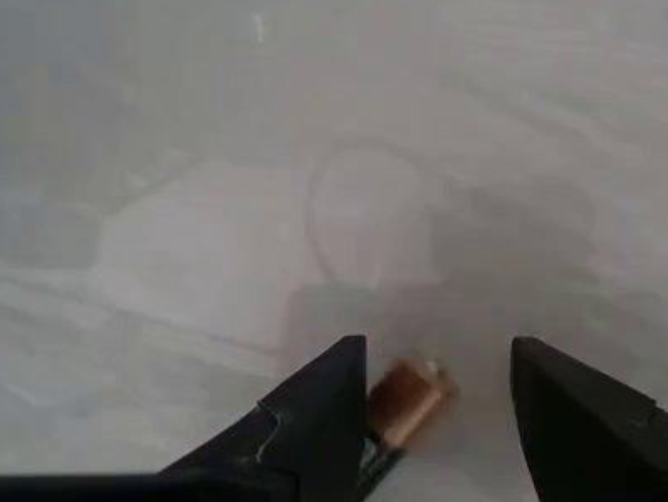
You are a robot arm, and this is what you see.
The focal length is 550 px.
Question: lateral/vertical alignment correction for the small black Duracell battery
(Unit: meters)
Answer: Approximately 0.01 m to the left and 0.01 m down.

